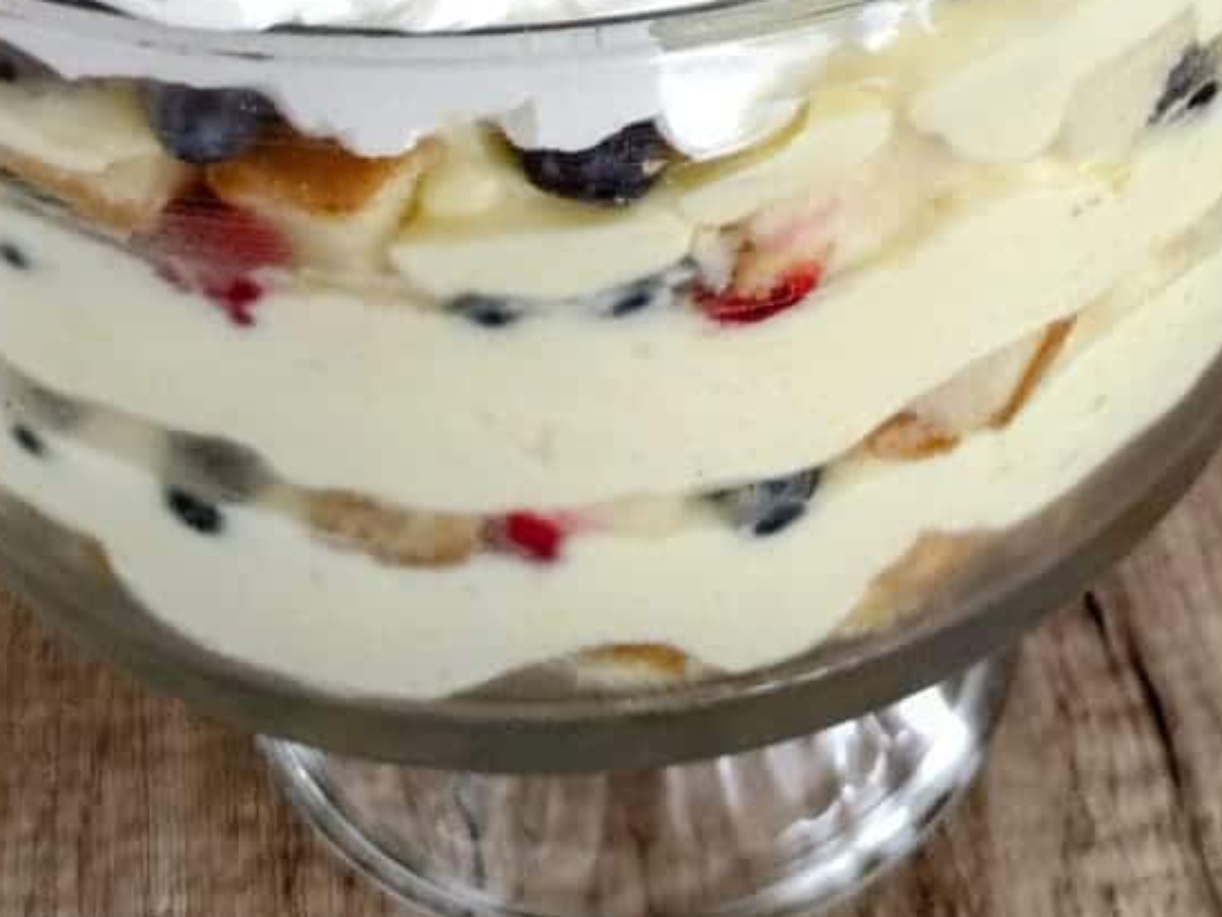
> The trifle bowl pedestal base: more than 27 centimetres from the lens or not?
yes
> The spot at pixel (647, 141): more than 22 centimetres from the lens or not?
yes
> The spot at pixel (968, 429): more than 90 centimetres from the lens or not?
no
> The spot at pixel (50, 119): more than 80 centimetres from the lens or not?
no
